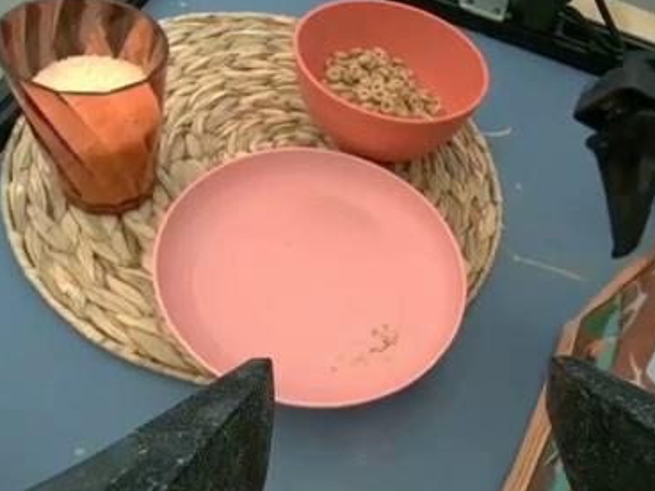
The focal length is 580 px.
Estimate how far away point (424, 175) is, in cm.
47.1
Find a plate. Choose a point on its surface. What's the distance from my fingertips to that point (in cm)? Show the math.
Where the fingertips would meet: at (424, 380), depth ≈ 11.0 cm
Plate: at (308, 265), depth ≈ 40.1 cm
Forward = object depth - fingertip depth = 40.1 - 11.0 = 29.1 cm
Right of the fingertips ≈ -5.4 cm
Down from the fingertips ≈ -2.9 cm
Straight-line distance = sqrt(forward^2 + right^2 + down^2) = sqrt(29.1^2 + (-5.4)^2 + (-2.9)^2) = 29.7 cm
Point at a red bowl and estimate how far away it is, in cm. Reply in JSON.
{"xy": [353, 24], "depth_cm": 47.0}
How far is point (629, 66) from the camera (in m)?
0.313
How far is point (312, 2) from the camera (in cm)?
58.4
